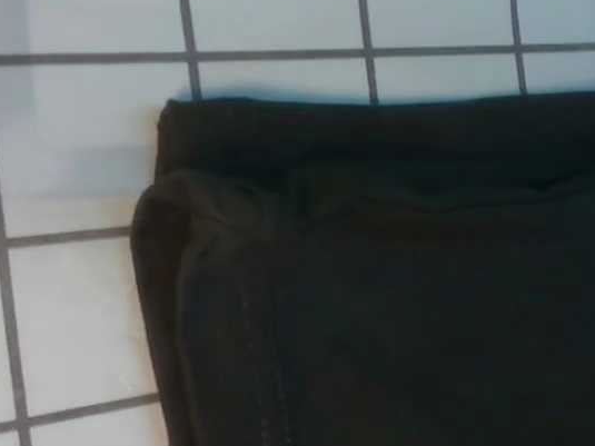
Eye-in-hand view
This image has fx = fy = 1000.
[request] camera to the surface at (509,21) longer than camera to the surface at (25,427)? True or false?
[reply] true
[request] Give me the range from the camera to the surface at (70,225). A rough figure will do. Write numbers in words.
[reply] nine inches
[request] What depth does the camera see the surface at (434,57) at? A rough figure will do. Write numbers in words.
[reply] ten inches
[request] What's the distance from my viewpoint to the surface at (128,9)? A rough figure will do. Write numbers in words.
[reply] nine inches
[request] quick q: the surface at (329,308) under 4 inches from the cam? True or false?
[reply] false
